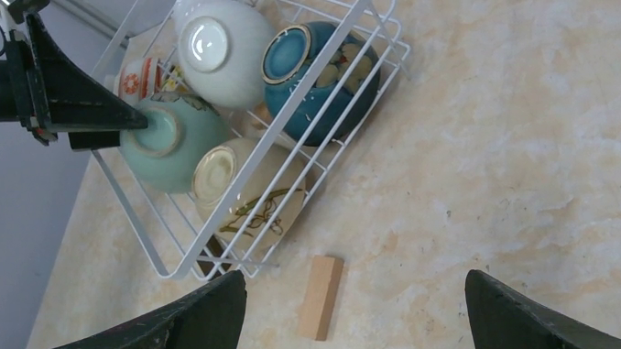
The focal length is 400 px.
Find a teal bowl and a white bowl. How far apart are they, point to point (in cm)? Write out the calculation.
Teal bowl: pixel (164, 148), depth ~ 41.2 cm
White bowl: pixel (226, 36), depth ~ 40.4 cm
Gap across the image ~ 13.3 cm
Depth gap = 41.2 - 40.4 = 0.8 cm
Total distance = sqrt(gap across the image**2 + depth gap**2) = sqrt(13.3**2 + 0.8**2) = 13.3 cm
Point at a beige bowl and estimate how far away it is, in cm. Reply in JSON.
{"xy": [223, 160], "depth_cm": 36.7}
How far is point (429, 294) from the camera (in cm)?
32.0
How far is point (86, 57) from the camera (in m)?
0.799
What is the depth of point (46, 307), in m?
0.667
